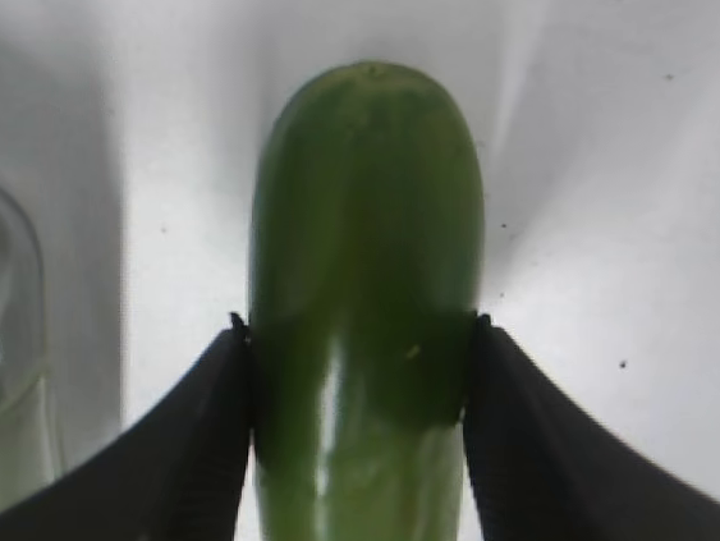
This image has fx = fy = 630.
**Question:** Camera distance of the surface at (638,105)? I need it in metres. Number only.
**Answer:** 0.12

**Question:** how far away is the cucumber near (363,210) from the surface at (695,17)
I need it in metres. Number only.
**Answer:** 0.07

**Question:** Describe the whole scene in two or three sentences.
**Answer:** A smooth, dark green cucumber-like object sits between two black gripper fingers. Behind it is a pale grey-white surface with small dark specks. Part of a clear or greyish rounded object shows at the left edge.

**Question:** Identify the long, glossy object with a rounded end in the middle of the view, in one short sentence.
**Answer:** It looks like a green cucumber.

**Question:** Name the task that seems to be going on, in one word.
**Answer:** Grasping

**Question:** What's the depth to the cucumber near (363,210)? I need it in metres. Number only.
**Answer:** 0.10

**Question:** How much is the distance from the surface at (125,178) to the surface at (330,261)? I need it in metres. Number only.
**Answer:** 0.05

